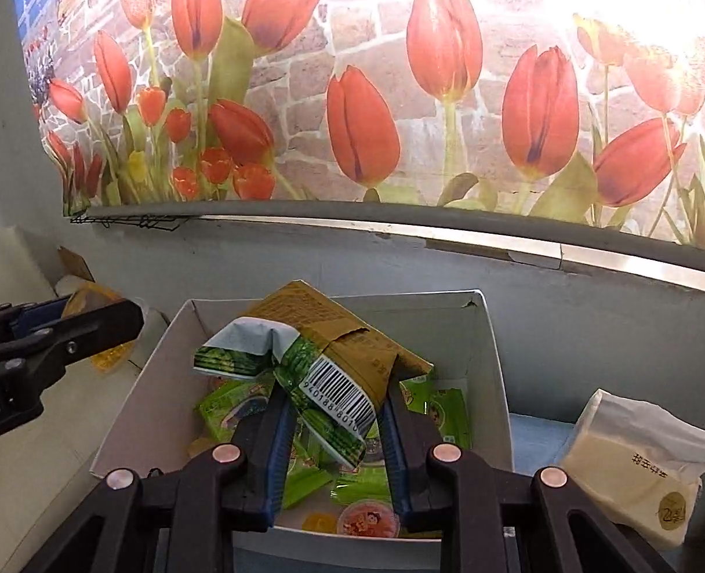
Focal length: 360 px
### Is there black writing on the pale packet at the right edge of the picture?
Yes, there is.

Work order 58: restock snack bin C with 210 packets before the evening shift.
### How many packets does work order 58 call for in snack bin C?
210 packets.

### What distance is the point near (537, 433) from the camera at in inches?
approx. 11.7 inches

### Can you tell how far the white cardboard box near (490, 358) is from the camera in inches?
approx. 9.7 inches

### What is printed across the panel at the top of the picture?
Red tulips in front of a stone or brick wall are printed on it.

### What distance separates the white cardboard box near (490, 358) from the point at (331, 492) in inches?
approx. 6.4 inches

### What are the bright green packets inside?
An open pale box.

